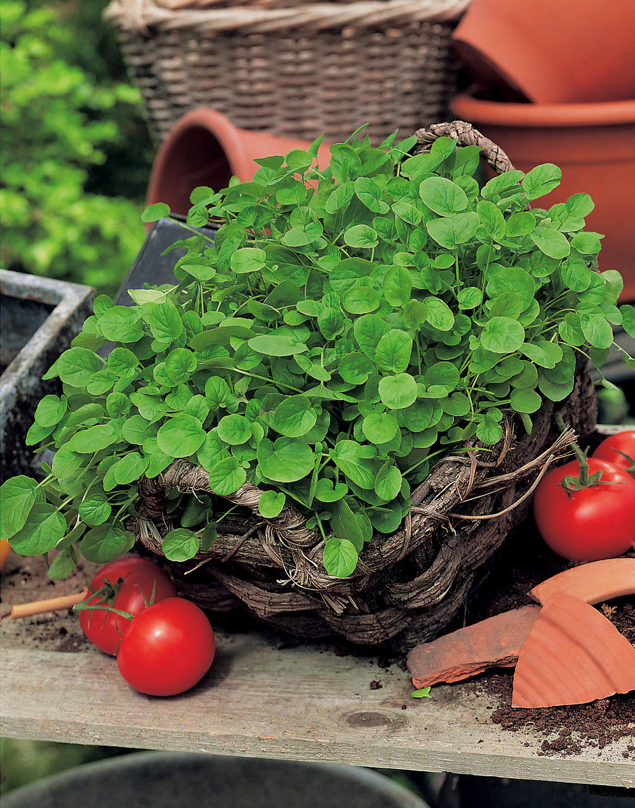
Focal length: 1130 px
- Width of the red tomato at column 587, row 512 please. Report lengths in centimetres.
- ~6.7 centimetres
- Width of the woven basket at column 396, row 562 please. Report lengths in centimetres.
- ~29.5 centimetres
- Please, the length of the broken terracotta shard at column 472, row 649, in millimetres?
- ~87 millimetres
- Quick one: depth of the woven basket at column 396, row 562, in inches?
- ~25.4 inches
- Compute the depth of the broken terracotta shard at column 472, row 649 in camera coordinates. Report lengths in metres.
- ~0.687 metres
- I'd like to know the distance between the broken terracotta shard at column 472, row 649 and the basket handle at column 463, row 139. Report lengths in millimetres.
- ~323 millimetres
